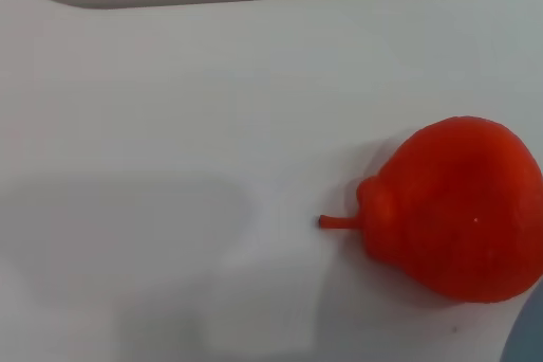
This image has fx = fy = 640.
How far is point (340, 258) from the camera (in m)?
0.30
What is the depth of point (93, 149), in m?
0.29
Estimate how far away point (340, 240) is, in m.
0.30
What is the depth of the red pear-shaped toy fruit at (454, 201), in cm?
28.0
